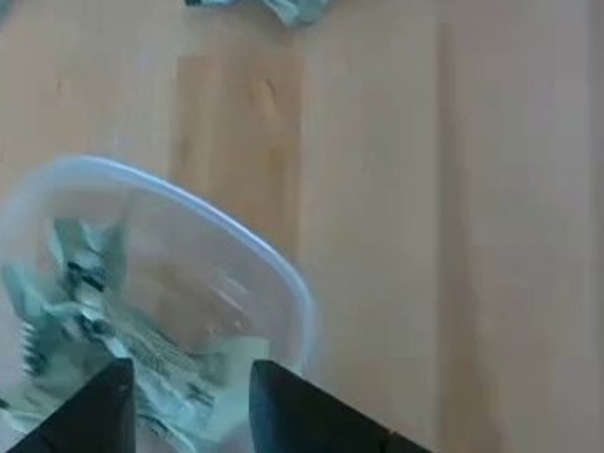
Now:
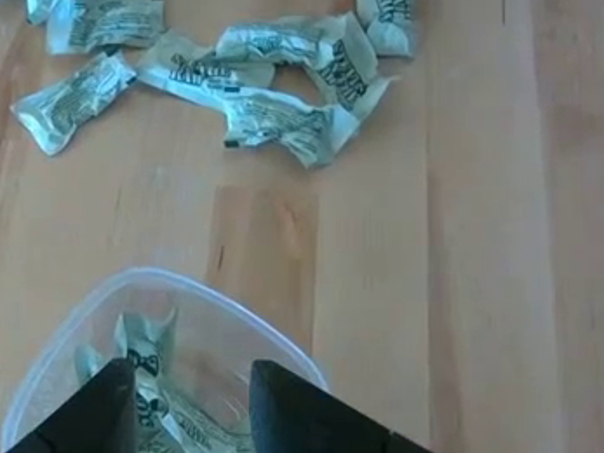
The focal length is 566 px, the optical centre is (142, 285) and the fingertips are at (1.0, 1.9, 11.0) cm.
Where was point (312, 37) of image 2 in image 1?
out of view
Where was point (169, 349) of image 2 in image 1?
[120, 260]
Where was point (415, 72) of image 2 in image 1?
out of view
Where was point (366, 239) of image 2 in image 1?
[362, 113]
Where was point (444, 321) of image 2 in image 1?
[455, 211]
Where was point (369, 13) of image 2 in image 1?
out of view
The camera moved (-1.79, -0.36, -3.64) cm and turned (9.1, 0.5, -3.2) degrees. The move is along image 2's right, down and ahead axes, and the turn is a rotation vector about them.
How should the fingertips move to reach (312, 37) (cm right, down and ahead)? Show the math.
Same point in image 1: out of view, so can't triangulate
Depth ≈ 24.3 cm
Right of the camera = (x - centre x) · depth / focal length = (312 - 142) · 24.3 / 566 = 7.3 cm
Down from the camera = (y - centre y) · depth / focal length = (37 - 285) · 24.3 / 566 = -10.6 cm
Offset = (right, down, depth) - fingertips = (7.3, -10.6, 24.3) - (1.0, 1.9, 11.0) = (6.3, -12.5, 13.3) cm
Is that point where the fingertips would close? no
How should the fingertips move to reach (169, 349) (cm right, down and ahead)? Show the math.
Same point in image 1: (120, 260)
Lens distortion: small
With the camera's turn undone = (120, 260) rotated by (-9.1, -0.5, 3.2) degrees = (114, 349)
Shift in x = 114 - 169 = -55 px
Pixels from centre = 114 - 142 = -28 px
Depth = (focal length · move right - pixels from centre · move ahead) / shift = (566 · (-1.79) - (-28) · (-3.64)) / (-55) = (-1013.14 - 101.92) / (-55) = -1115.06 / (-55) = 20.3 cm
Right of the camera = (x - centre x) · depth / focal length = (169 - 142) · 20.3 / 566 = 1.0 cm
Down from the camera = (y - centre y) · depth / focal length = (349 - 285) · 20.3 / 566 = 2.3 cm
Offset = (right, down, depth) - fingertips = (1.0, 2.3, 20.3) - (1.0, 1.9, 11.0) = (0.0, 0.4, 9.3) cm
Is that point where the fingertips would close? no
